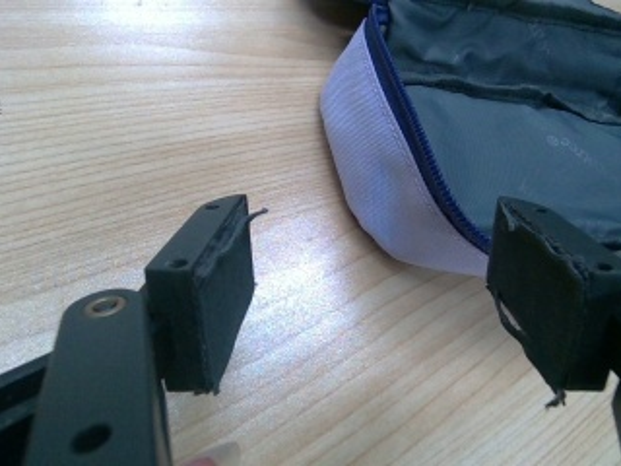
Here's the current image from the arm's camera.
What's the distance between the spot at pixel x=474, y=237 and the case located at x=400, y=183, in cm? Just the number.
3
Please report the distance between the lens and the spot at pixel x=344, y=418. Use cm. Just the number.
12
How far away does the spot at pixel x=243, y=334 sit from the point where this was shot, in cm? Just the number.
13
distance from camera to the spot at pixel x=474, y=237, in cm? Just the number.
12
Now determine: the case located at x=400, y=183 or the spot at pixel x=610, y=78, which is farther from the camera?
spot at pixel x=610, y=78
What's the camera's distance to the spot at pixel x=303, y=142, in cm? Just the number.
17
